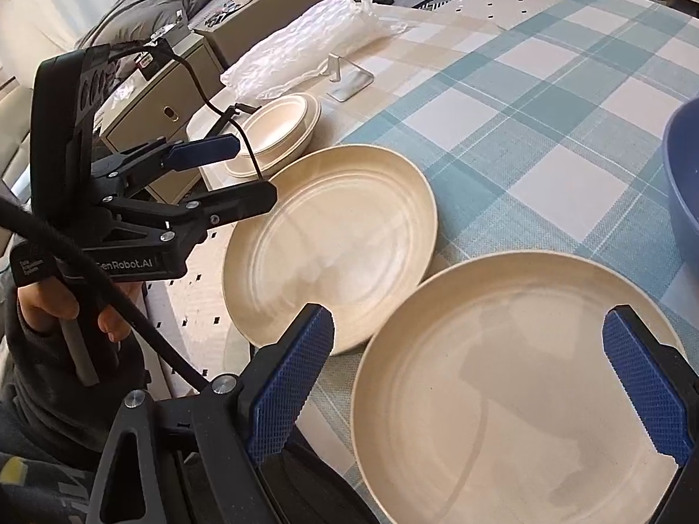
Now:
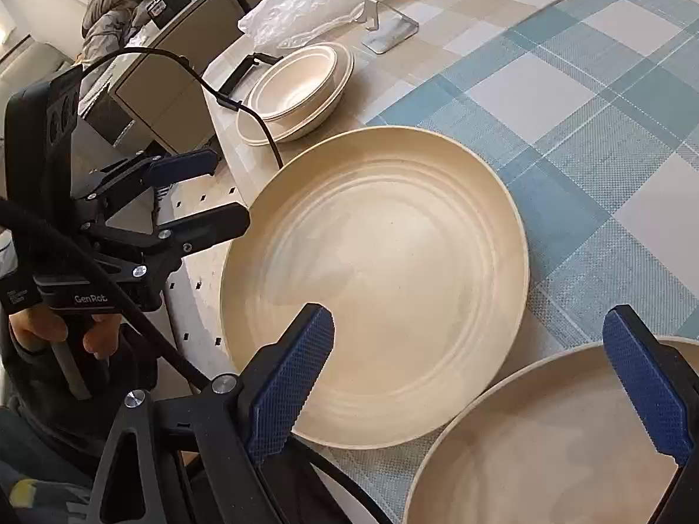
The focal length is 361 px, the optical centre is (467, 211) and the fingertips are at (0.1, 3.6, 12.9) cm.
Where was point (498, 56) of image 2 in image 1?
[429, 92]
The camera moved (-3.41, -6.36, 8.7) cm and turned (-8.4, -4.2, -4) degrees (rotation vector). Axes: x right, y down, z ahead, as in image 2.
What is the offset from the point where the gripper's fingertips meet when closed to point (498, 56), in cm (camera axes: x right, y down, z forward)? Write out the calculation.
Same point in image 1: (429, 92)
Lens distortion: too large to triangulate
Estimated depth ~ 31.4 cm
Right of the camera ~ 2.9 cm
Down from the camera ~ -14.5 cm
Offset = (right, down, depth) - fingertips = (2.9, -14.5, 31.4) - (0.1, 3.6, 12.9) = (2.8, -18.1, 18.5) cm
Between the fingers? no
